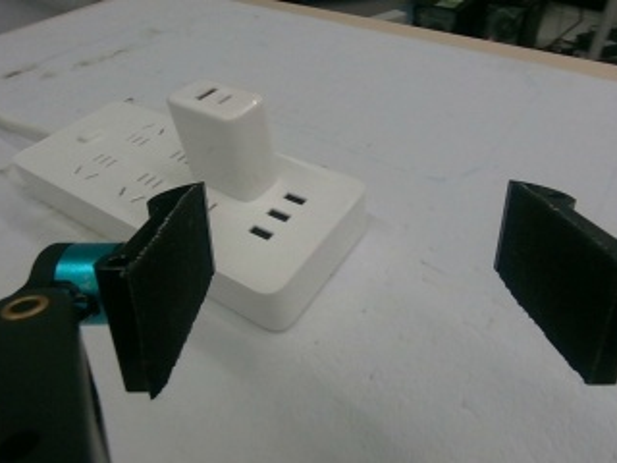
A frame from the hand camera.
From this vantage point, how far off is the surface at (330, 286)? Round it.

approx. 21 cm

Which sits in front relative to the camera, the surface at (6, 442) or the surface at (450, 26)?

the surface at (6, 442)

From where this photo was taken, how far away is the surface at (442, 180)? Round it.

approx. 27 cm

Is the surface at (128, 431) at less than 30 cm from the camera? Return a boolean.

true

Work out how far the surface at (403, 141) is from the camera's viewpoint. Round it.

approx. 30 cm

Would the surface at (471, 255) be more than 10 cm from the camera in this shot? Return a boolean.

true

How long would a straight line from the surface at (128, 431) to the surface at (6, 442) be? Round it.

approx. 14 cm

